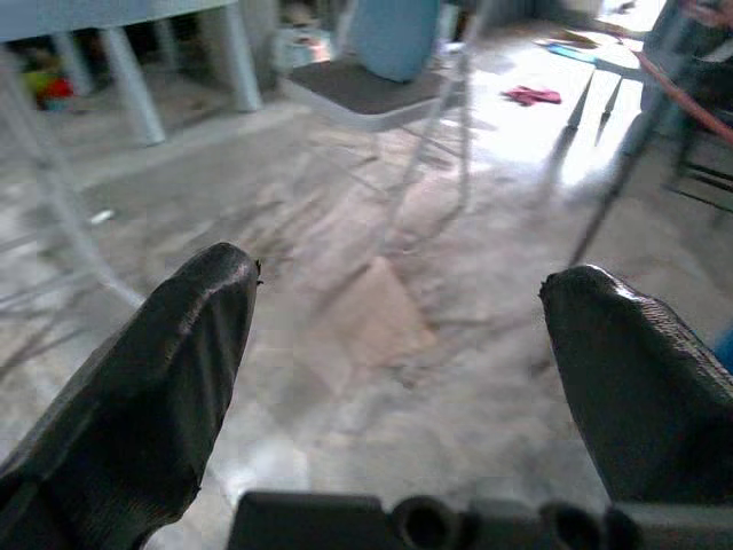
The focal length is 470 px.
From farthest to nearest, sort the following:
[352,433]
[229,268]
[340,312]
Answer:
[340,312] → [352,433] → [229,268]

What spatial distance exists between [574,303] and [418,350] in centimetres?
101.6

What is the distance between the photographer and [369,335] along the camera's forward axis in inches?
44.13

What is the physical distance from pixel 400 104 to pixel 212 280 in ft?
3.52

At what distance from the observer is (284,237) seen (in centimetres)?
137.4

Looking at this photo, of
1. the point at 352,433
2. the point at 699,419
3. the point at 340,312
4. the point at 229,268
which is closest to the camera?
the point at 699,419

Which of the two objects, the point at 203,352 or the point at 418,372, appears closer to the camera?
the point at 203,352

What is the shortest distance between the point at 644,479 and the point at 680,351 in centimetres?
2.0

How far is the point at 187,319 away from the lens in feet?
0.23

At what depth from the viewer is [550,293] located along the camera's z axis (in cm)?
10.3

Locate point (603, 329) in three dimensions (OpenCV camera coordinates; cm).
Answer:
(4.1, 1.0, 8.0)

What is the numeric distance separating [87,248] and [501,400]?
978mm

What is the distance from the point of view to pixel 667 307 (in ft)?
0.26

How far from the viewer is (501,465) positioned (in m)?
0.90

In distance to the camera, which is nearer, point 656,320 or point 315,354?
point 656,320

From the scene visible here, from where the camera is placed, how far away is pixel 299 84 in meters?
1.13

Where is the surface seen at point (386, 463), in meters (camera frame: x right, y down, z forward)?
(0.039, 0.368, 0.906)

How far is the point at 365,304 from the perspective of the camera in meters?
1.19

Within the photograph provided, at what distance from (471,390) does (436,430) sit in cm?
12.4

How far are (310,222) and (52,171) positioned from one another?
662 millimetres

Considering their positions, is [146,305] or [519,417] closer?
[146,305]

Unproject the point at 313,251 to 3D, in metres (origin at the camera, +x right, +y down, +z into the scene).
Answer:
(-0.151, -0.061, 1.333)

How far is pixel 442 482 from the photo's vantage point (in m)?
0.88
